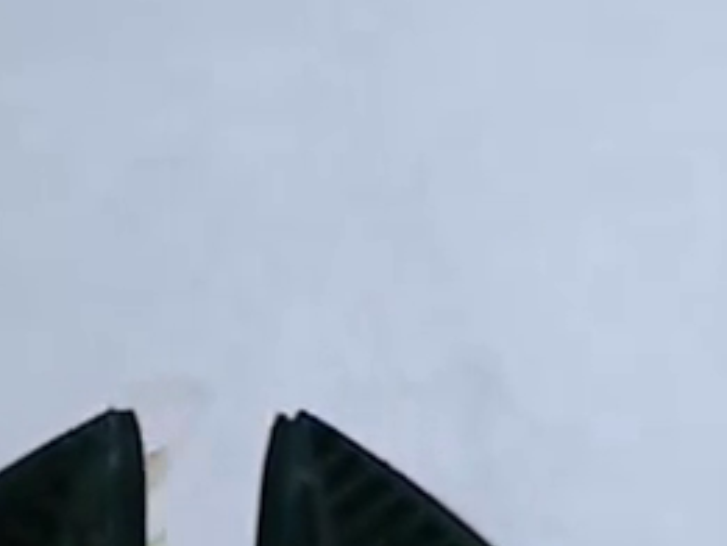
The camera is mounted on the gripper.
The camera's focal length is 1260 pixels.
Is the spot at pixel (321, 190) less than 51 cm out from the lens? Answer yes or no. Yes.
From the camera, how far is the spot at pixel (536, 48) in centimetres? 34.3 cm.
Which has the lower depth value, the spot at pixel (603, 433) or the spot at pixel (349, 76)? The spot at pixel (603, 433).
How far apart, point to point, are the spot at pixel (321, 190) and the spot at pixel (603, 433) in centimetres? 8.8 cm.
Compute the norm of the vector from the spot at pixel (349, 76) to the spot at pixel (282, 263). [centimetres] 6.2 cm.
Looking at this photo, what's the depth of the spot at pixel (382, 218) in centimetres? 30.9 cm.
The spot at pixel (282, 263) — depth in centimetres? 30.0 cm.
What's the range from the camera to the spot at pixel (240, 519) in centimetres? 26.2 cm.
